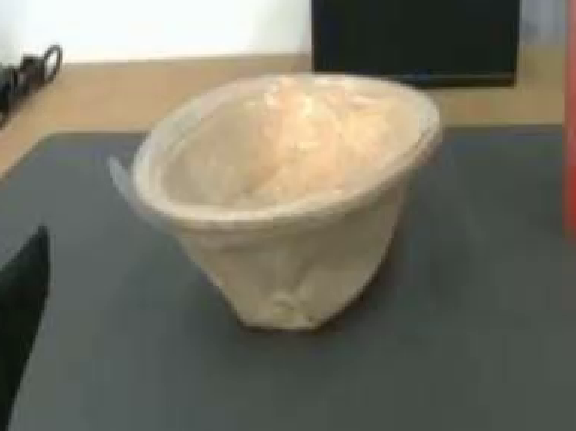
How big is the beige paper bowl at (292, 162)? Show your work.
True size ≈ 13.7 cm
Opposite edges: (223, 87), (381, 259)
Apparent size = sqrt((381 - 223)^2 + (259 - 87)^2) = 234 px
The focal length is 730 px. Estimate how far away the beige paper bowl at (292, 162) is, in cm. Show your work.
Depth = focal length * true size / apparent size = 730 * 13.7 / 234 = 42.7 cm
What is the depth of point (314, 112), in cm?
46.9
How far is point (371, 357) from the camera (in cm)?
35.7
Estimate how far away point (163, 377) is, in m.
0.36
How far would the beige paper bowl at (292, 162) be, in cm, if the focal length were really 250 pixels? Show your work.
Depth = focal length * true size / apparent size = 250 * 13.7 / 234 = 14.6 cm
